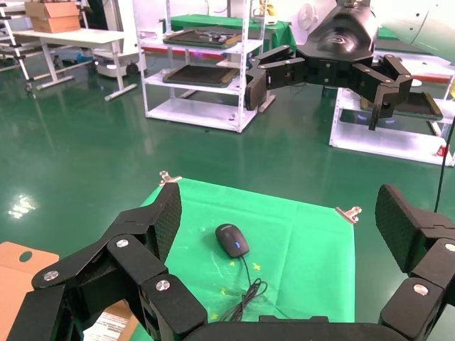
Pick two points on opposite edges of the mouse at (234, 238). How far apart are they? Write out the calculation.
Real size ≈ 5.3 cm
Edge pixels: (221, 245), (242, 234)
Apparent size = √((242 - 221)² + (245 - 234)²) = 24 px
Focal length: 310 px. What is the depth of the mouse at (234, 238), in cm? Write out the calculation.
Distance from the camera = focal length × real size / apparent size = 310 × 5.3 / 24 = 68.5 cm
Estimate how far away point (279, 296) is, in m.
0.631
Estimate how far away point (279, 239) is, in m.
0.761
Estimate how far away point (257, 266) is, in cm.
69.4
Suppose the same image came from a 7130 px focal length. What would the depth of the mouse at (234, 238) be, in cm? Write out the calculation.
Distance from the camera = focal length × real size / apparent size = 7130 × 5.3 / 24 = 1574.5 cm
